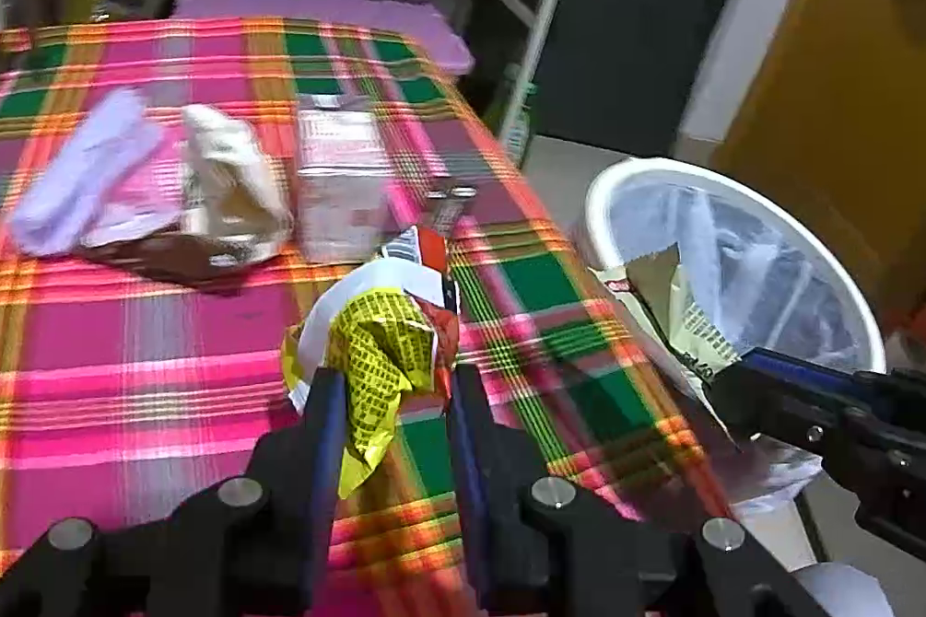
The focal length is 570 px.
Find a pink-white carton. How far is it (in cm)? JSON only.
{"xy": [342, 182], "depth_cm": 22.9}
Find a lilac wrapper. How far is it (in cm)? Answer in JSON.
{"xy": [82, 175], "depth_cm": 23.6}
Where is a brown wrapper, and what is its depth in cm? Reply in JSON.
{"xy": [180, 262], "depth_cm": 22.1}
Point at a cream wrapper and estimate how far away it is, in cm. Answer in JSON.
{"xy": [229, 182], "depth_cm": 22.0}
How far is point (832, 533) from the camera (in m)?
0.635
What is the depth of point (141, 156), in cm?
27.6
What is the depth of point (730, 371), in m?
0.145
